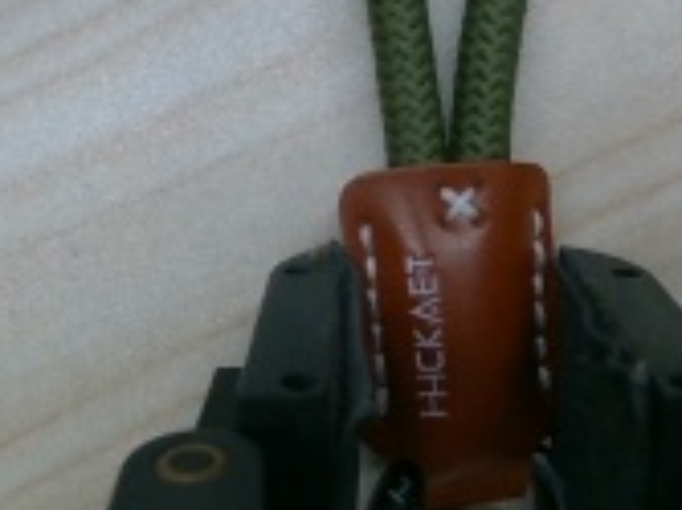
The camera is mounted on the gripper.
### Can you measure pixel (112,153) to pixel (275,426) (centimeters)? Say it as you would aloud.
Six centimetres

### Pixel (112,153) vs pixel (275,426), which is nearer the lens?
Pixel (275,426)

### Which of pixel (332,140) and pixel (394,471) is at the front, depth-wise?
Pixel (394,471)

